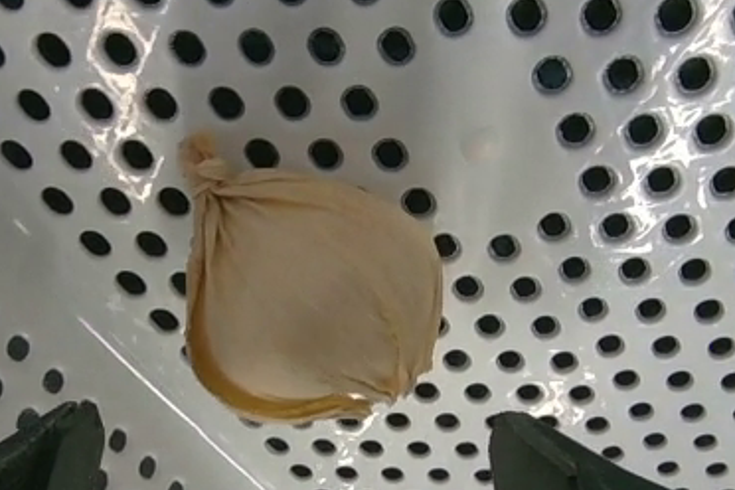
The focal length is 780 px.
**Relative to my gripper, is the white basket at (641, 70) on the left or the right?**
right

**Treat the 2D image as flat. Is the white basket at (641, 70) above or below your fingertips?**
above

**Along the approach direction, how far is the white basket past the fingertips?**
0.036 m

